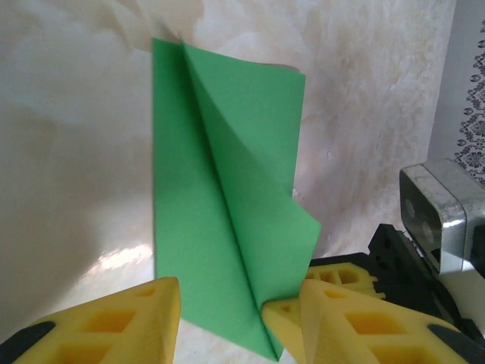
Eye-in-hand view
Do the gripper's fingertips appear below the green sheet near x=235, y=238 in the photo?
Yes.
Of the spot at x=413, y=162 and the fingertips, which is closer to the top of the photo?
The spot at x=413, y=162.
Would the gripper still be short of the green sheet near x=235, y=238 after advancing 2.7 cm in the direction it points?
Yes.
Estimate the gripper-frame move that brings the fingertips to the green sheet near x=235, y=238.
0.2 cm to the left, 2.1 cm down and 5.8 cm forward.
